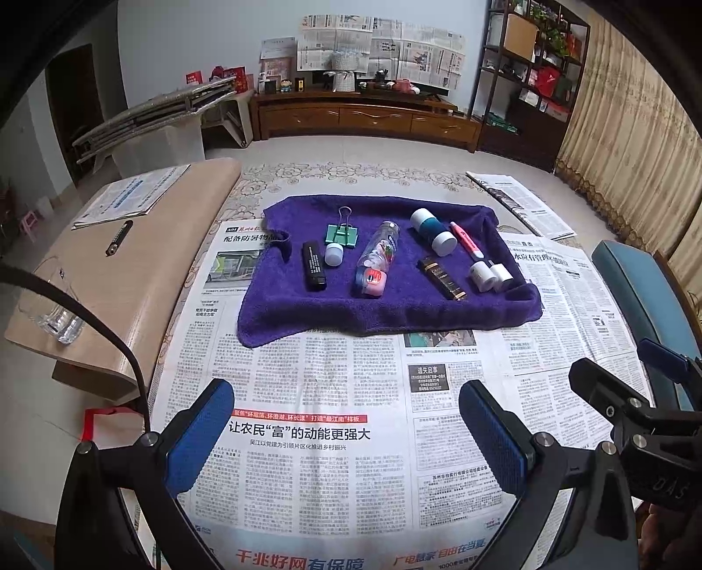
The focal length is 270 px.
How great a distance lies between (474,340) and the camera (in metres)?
0.291

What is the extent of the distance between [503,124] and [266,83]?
2.040 meters

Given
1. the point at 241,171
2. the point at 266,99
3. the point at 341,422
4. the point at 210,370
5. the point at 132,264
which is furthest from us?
the point at 266,99

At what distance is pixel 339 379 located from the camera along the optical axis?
25.8 centimetres

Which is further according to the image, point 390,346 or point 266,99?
point 266,99

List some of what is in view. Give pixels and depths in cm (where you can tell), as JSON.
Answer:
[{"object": "dark brown tube", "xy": [442, 279], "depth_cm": 32.7}, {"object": "glass", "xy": [59, 316]}, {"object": "pink lid", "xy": [375, 283], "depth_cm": 30.8}, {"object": "beige side table", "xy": [145, 263], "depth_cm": 28.6}, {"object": "pink highlighter", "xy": [466, 239], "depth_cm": 38.0}, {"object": "purple towel", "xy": [307, 314], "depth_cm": 27.4}]

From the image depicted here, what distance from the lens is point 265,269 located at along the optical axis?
0.966 feet

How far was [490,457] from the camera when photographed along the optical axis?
75mm

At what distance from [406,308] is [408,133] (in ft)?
6.870

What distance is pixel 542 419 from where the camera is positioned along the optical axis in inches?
8.99

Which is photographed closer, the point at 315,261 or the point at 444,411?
the point at 444,411

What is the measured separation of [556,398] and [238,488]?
362mm

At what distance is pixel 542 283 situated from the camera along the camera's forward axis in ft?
1.171

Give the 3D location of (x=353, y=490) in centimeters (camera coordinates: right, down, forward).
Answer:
(0.6, 16.0, 19.4)

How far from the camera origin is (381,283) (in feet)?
1.020

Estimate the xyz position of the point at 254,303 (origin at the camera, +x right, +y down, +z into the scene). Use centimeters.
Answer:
(-9.6, -0.1, 27.0)

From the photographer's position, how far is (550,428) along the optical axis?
22.0cm

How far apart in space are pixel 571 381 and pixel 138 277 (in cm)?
43.1
